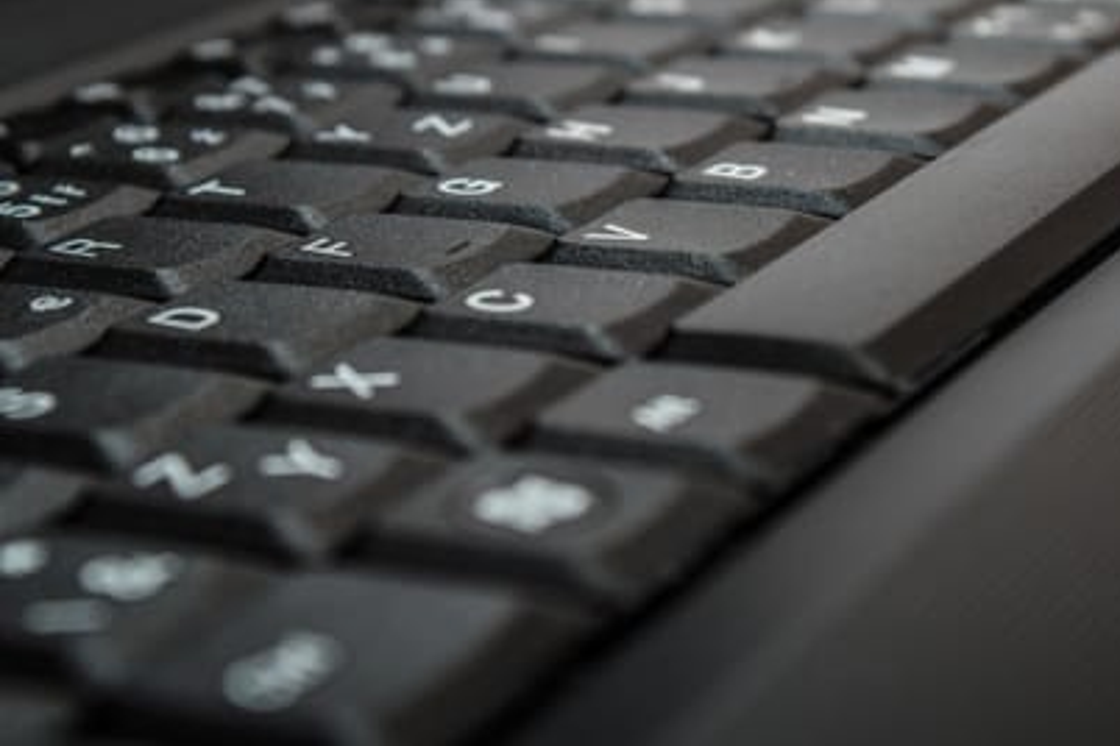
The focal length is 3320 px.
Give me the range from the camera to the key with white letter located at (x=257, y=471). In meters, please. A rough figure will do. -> Roughly 0.18 m.
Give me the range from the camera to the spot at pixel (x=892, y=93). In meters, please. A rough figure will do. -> Roughly 0.25 m.
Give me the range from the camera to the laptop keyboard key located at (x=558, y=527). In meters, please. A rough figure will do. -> Roughly 0.18 m.
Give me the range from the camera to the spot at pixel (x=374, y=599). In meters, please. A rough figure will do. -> Roughly 0.17 m.
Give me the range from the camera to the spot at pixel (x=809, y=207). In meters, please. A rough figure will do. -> Roughly 0.23 m.
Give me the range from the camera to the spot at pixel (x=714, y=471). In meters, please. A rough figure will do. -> Roughly 0.18 m.
